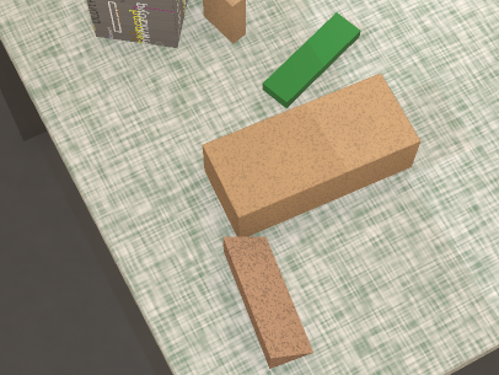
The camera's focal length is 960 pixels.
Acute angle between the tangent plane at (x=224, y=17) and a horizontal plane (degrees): 90
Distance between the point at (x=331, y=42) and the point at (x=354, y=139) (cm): 14.5
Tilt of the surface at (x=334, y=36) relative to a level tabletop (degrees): 0
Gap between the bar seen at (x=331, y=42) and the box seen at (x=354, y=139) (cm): 3.0
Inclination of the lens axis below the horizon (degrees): 65
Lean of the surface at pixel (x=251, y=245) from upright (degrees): 49
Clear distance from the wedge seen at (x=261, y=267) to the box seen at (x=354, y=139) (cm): 0.5
